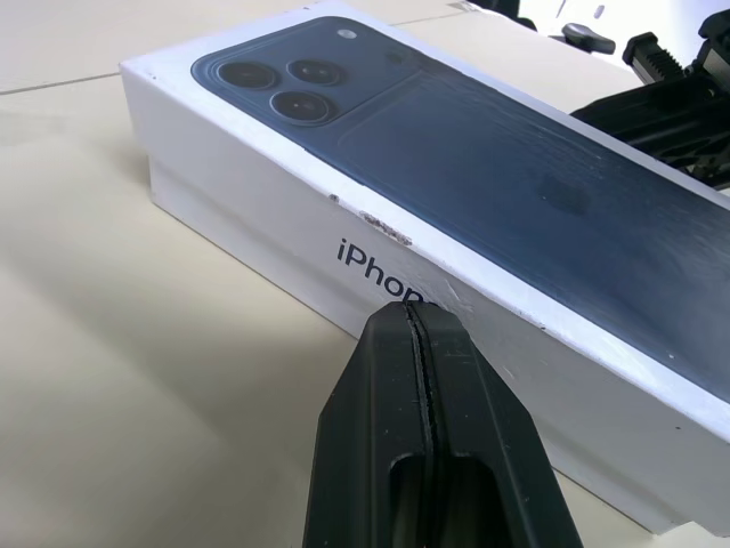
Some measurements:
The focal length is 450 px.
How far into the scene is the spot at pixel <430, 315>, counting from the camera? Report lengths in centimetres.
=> It's roughly 9 cm from the lens.
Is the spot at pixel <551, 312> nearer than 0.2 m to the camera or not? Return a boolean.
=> True
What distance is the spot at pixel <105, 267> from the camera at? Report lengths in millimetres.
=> Looks like 127 mm.
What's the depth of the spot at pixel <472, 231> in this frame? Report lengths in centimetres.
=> About 10 cm from the camera.
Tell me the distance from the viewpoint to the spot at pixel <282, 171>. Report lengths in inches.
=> The spot at pixel <282, 171> sits about 4 in away.
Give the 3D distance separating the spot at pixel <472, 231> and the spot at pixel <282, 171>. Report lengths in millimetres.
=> Estimated: 44 mm.
